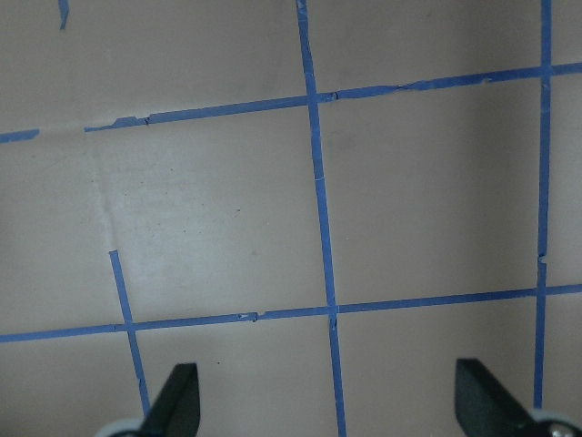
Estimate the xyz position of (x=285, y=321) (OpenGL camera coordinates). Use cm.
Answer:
(-0.9, -12.3, -50.4)

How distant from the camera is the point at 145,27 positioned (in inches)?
17.14

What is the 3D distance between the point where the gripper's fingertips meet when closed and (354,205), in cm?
32.2

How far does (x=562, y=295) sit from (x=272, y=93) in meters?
0.398

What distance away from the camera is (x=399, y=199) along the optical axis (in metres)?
0.465

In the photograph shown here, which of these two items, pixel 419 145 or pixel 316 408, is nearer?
pixel 419 145

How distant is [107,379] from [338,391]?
291mm

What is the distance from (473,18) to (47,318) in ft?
1.921

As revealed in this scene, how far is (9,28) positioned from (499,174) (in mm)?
542

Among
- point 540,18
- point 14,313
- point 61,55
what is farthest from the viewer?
point 14,313

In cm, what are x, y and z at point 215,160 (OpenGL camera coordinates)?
(-8.5, 6.3, -46.4)

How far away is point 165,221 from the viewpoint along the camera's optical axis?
18.97 inches

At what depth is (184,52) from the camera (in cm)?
43.9

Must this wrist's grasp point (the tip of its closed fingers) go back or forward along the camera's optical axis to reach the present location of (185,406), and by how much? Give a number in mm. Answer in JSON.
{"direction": "back", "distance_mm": 31}

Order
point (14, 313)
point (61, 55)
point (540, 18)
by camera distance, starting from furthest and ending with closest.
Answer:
point (14, 313) > point (61, 55) > point (540, 18)

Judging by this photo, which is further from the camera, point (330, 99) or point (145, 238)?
point (145, 238)

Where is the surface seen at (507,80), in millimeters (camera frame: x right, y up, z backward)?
(220, 141, -431)

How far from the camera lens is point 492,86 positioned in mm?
433

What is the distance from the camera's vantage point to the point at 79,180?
0.475 m

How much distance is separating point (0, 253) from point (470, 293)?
55.3 centimetres

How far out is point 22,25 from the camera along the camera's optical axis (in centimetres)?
43.9

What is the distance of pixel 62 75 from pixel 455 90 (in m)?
0.414

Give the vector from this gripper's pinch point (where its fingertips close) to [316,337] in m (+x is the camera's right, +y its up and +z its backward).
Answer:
(0.017, -0.085, -0.347)

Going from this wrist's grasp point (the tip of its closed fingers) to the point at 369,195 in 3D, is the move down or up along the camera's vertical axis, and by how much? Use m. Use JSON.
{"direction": "up", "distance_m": 0.083}

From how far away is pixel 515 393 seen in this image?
0.514 m

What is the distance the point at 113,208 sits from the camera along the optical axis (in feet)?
1.577

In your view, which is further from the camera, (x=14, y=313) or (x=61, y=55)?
(x=14, y=313)
